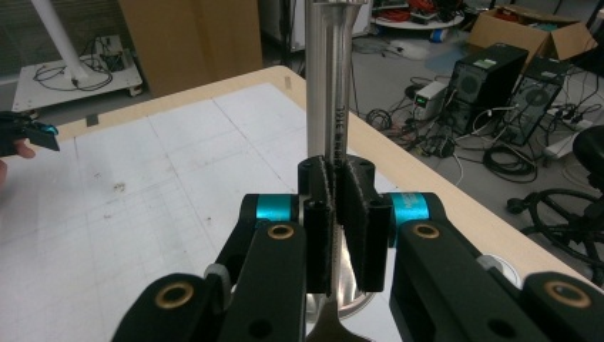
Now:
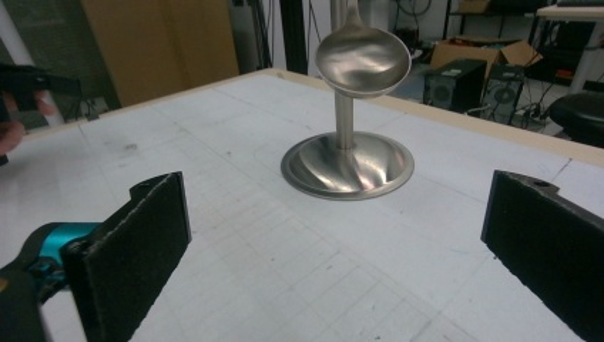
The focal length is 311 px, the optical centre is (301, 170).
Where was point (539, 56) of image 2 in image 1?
[594, 43]
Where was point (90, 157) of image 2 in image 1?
[79, 194]
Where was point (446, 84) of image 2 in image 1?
[476, 76]
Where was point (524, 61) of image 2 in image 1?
[576, 50]
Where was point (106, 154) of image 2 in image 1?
[94, 193]
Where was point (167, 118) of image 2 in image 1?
[160, 145]
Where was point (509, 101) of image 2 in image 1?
[540, 104]
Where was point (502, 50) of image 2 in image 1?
[552, 33]
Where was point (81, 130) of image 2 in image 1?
[76, 146]
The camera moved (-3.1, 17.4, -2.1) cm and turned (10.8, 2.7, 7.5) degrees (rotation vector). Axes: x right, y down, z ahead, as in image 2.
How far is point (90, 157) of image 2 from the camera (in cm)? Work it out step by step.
In image 1: (79, 194)
Lens distortion: small
Corrected for the turn = (79, 194) rotated by (-10.8, -2.7, -7.5) degrees = (55, 289)
Shift in y = 289 - 157 = 132 px
Pixels from centre = 289 - 170 = 119 px
Depth = (focal length · move down - pixels from centre · move ahead) / shift = (311 · 17.4 - 119 · (-2.1)) / 132 = (5411.4 - (-249.9)) / 132 = 5661.3 / 132 = 42.9 cm
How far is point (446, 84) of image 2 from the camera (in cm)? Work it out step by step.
In image 1: (476, 76)
Lens distortion: small
Corrected for the turn = (476, 76) rotated by (-10.8, -2.7, -7.5) degrees = (441, 119)
Shift in y = 119 - 84 = 35 px
Pixels from centre = 119 - 170 = -51 px
Depth = (focal length · move down - pixels from centre · move ahead) / shift = (311 · 17.4 - (-51) · (-2.1)) / 35 = (5411.4 - 107.1) / 35 = 5304.3 / 35 = 151.6 cm
